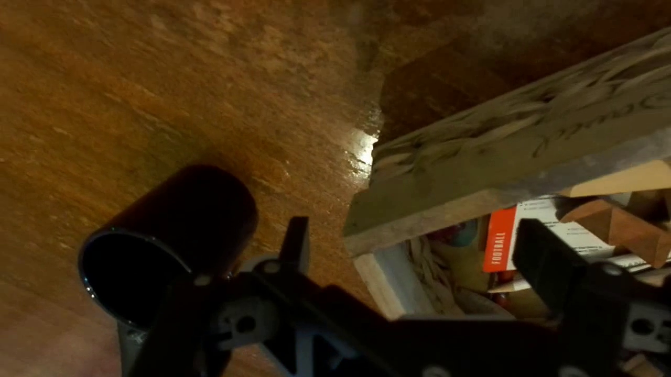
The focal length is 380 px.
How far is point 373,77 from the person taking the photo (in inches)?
9.83

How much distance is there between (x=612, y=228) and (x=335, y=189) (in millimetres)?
178

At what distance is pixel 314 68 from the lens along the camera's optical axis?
0.834 feet

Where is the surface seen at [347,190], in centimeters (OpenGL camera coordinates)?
(0.7, -0.1, -29.0)

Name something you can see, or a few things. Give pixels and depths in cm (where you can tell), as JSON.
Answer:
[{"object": "pencil", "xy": [515, 286], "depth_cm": 27.7}, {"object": "basket", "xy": [446, 190]}, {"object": "FOOTBALL label", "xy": [500, 239], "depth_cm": 25.8}]

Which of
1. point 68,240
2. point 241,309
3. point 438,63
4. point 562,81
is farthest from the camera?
point 68,240

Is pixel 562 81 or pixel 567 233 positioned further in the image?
pixel 567 233

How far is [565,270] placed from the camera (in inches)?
4.95

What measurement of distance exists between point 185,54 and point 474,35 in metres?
0.189

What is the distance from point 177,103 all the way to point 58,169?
0.445 ft

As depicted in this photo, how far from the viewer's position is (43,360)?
0.462m

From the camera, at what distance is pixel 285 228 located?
0.315m

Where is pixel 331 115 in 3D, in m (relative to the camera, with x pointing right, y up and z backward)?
(-0.005, 0.052, -0.266)

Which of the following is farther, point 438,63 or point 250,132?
point 250,132

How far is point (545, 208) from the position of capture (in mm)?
245

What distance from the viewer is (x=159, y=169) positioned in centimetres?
31.0

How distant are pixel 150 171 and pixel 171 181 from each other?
0.047m

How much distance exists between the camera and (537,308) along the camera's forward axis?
0.965 ft
